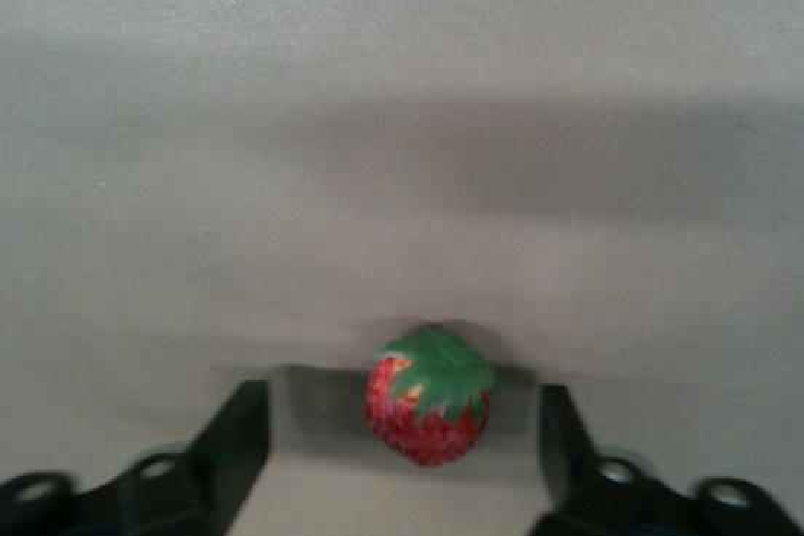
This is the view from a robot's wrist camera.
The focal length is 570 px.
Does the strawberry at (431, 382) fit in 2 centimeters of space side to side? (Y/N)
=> N
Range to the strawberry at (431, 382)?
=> ~13.5 centimeters
